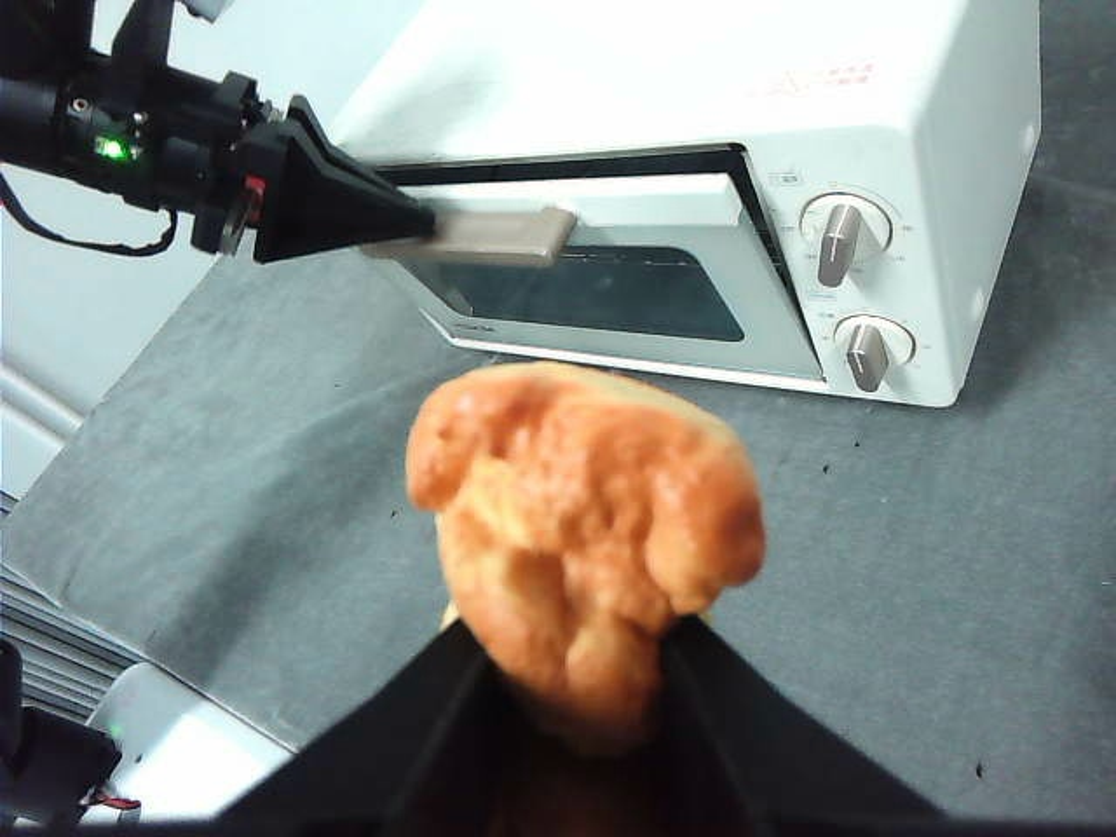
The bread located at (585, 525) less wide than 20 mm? no
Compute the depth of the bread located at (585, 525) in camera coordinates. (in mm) 89
